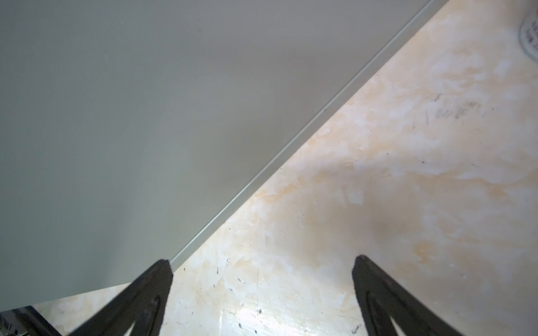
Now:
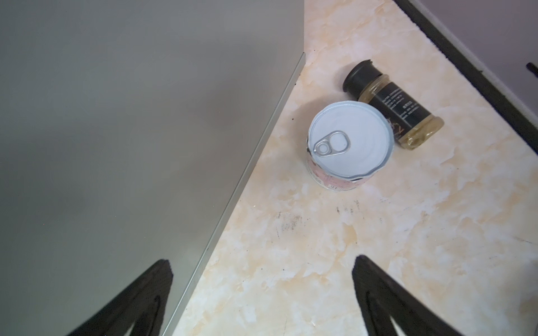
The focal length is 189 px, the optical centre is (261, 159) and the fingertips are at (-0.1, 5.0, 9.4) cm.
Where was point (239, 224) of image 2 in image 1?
[368, 101]
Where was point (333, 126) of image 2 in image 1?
out of view
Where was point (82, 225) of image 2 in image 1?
out of view
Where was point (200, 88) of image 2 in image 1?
out of view
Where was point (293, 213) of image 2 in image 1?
[465, 98]
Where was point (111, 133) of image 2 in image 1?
out of view
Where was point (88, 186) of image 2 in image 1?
out of view
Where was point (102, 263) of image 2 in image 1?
out of view
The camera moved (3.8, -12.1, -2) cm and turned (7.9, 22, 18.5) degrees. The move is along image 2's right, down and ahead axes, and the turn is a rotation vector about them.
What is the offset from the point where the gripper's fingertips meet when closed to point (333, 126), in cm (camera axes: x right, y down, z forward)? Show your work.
Same point in image 1: out of view, so can't triangulate
Depth ≈ 18.6 cm
Right of the camera ≈ 7.1 cm
Down from the camera ≈ -3.0 cm
From the fingertips = (right, down, depth) - fingertips = (7.1, -3.0, 18.6) - (-0.1, 5.0, 9.4) = (7.2, -8.0, 9.2) cm
Between the fingers? no
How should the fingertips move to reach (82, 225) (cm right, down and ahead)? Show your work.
Same point in image 1: out of view, so can't triangulate
Depth ≈ 8.4 cm
Right of the camera = (x - centre x) * depth / focal length = (82 - 261) * 8.4 / 189 = -8.0 cm
Down from the camera = (y - centre y) * depth / focal length = (225 - 159) * 8.4 / 189 = 2.9 cm
From the fingertips = (right, down, depth) - fingertips = (-8.0, 2.9, 8.4) - (-0.1, 5.0, 9.4) = (-7.9, -2.1, -1.0) cm
Between the fingers? no
